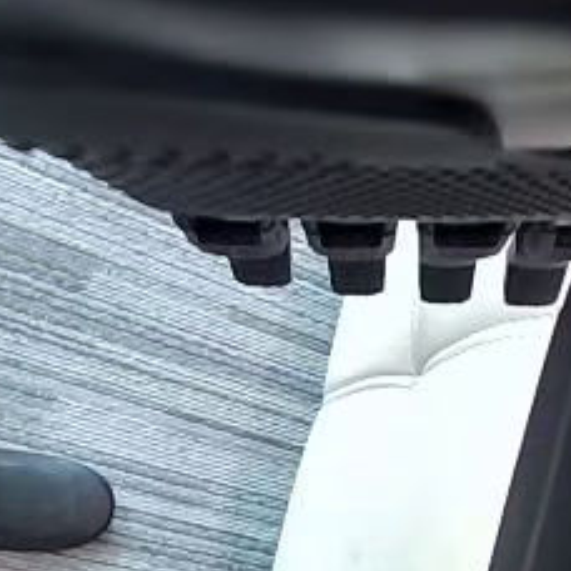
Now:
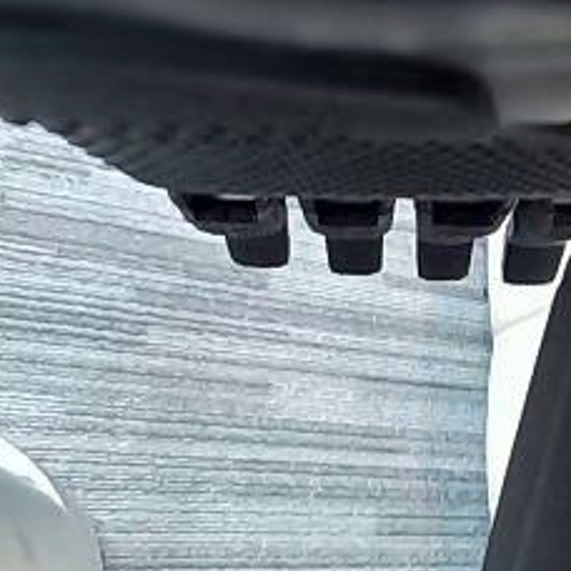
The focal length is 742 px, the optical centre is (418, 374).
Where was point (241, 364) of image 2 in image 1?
[25, 368]
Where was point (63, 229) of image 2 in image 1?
out of view
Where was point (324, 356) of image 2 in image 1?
[129, 381]
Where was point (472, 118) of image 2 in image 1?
on the gripper
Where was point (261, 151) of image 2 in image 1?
on the gripper
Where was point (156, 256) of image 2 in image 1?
out of view
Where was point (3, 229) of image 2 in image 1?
out of view
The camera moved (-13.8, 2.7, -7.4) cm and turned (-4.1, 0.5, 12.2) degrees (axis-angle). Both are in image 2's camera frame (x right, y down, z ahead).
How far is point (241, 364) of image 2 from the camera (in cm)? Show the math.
In image 1: (25, 368)
Lens distortion: small
Without the rotation = (25, 368) rotated by (4.1, -0.5, -12.2) degrees = (19, 399)
Disparity in x = 19 − 241 = -222 px
Pixels from centre = 19 − 418 = -399 px
Depth = (focal length × move right − pixels from centre × move ahead) ÷ disparity = (742 × (-13.8) − (-399) × (-7.4)) ÷ (-222) = (-10239.6 − 2952.6) ÷ (-222) = -13192.2 ÷ (-222) = 59.4 cm
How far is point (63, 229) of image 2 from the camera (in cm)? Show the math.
In image 1: out of view, so can't triangulate
Depth ≈ 55.2 cm
